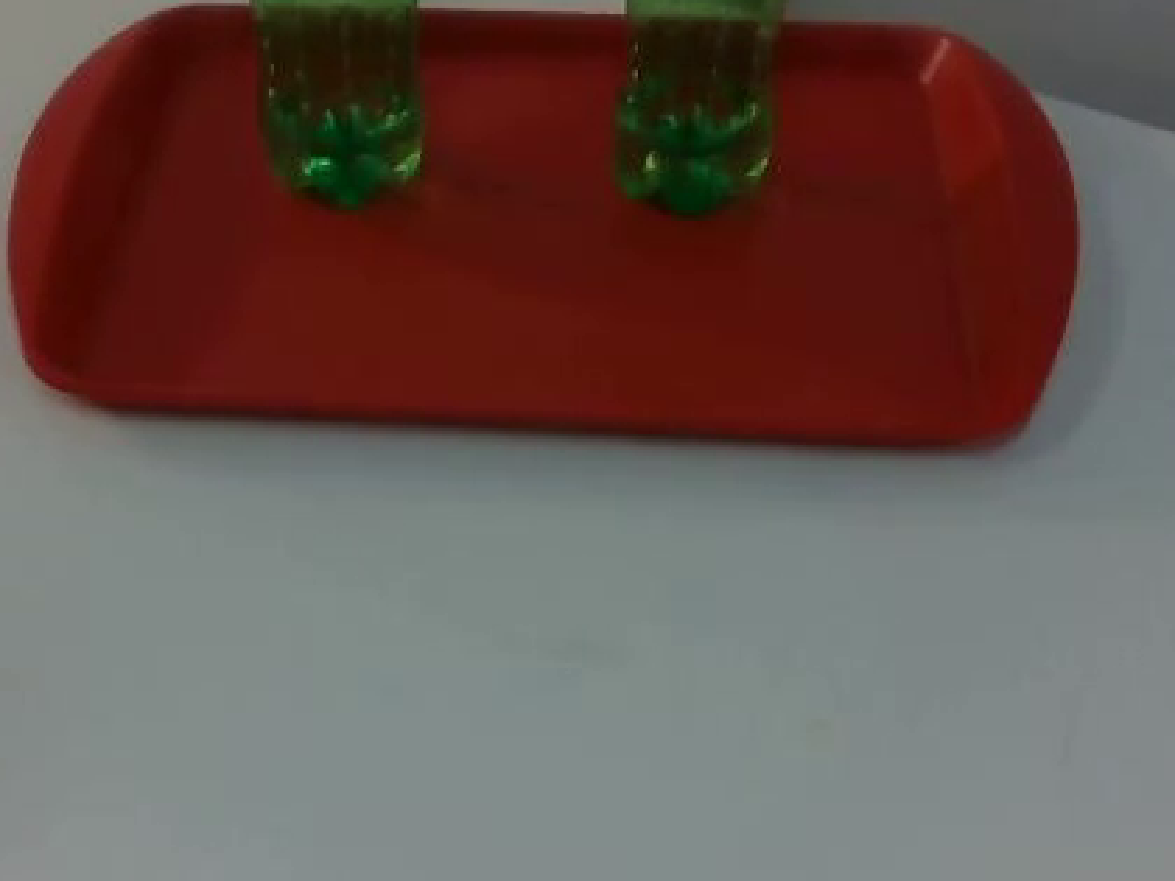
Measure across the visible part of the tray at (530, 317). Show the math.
Real size: about 38.5 cm
Opposite edges: (13, 203), (1078, 243)
Size in pixels = sqrt((1078 - 13)^2 + (243 - 203)^2) = 1066 px
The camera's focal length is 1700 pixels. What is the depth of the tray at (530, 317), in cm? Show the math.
Depth = focal length * real size / size in pixels = 1700 * 38.5 / 1066 = 61.4 cm
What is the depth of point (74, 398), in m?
0.603
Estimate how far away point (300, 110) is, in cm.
64.6
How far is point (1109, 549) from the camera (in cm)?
54.3
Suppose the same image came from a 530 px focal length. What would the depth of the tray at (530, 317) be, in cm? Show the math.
Depth = focal length * real size / size in pixels = 530 * 38.5 / 1066 = 19.1 cm
